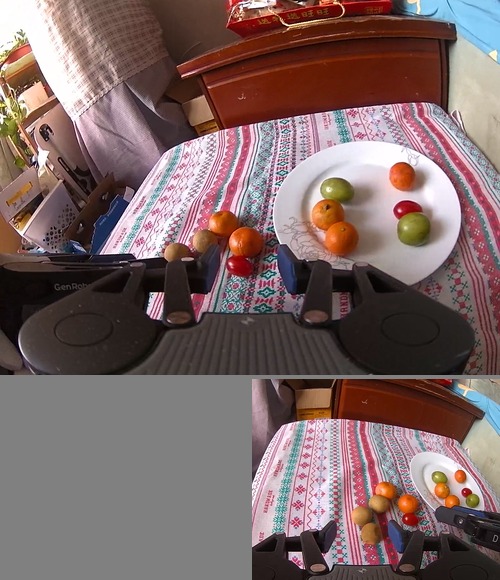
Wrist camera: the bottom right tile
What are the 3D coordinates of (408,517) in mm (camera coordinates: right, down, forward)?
(49, 56, 219)

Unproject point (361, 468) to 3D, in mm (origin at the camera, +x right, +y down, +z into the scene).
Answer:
(-26, -21, 278)

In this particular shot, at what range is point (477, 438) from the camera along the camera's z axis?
0.436 m

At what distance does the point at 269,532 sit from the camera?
6.14 inches

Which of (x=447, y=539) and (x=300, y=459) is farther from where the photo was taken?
(x=300, y=459)

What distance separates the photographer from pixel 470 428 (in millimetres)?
466

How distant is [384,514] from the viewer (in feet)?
0.749

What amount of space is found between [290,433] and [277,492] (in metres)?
0.168

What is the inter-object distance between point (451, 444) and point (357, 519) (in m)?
0.433

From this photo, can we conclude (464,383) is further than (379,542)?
Yes

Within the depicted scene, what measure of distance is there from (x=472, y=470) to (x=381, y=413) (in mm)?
316

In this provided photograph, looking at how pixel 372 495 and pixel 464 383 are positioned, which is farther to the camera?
pixel 464 383

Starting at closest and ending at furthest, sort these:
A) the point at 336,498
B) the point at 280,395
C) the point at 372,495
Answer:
1. the point at 336,498
2. the point at 372,495
3. the point at 280,395

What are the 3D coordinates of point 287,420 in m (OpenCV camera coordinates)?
(-0.311, -0.217, 0.447)

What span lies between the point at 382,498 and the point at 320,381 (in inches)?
27.57

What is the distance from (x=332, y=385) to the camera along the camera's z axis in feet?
1.447

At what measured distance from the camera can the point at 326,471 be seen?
257 mm

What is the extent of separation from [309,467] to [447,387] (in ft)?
2.235

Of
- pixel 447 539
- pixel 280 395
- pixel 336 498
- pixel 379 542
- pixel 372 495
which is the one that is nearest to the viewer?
pixel 447 539

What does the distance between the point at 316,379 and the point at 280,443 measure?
20.92 inches

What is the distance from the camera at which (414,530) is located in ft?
0.728

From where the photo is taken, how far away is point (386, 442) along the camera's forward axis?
1.183 ft

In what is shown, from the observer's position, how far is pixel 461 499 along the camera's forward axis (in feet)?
0.965
